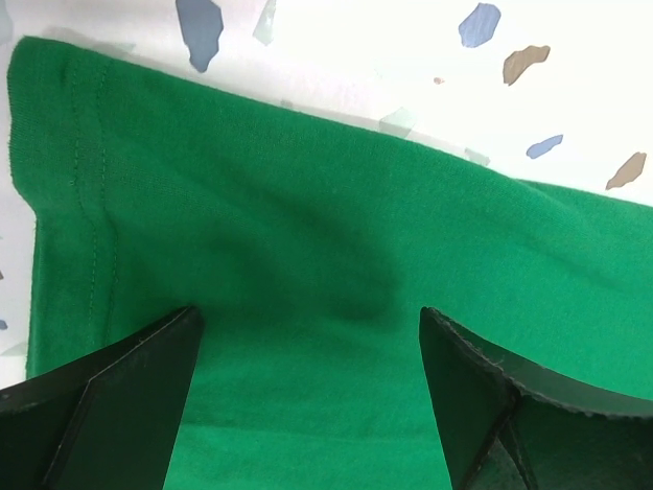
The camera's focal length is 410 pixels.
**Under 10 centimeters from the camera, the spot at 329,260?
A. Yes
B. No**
B

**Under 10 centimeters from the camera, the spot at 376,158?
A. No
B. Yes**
A

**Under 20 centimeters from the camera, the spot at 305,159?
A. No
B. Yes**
B

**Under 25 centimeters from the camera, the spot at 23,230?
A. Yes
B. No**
A

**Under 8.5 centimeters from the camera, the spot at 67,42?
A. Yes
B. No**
B

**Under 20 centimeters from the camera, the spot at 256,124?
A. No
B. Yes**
B

